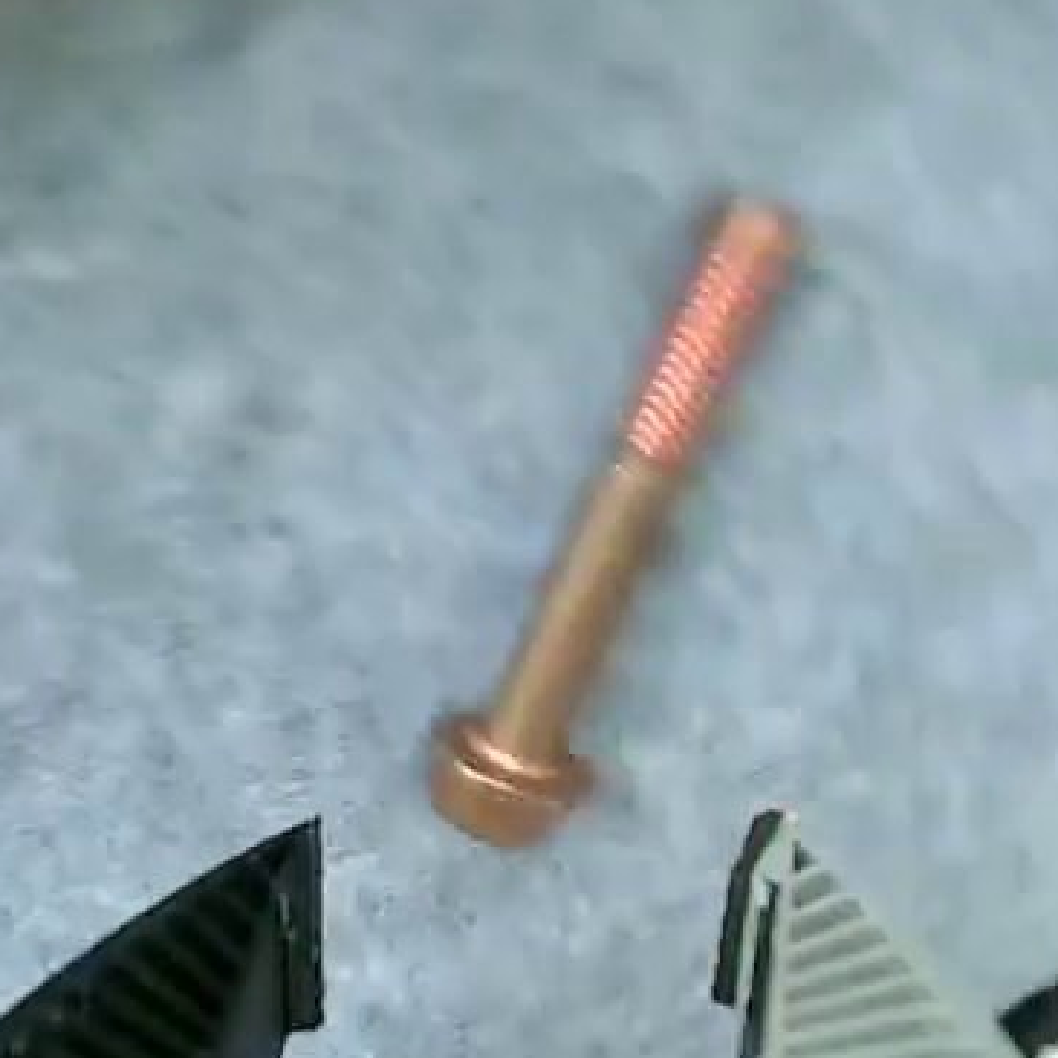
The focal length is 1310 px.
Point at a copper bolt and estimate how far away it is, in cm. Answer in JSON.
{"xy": [614, 533], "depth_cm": 14.4}
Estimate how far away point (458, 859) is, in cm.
16.5
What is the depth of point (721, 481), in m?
0.143
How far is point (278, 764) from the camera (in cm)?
15.8
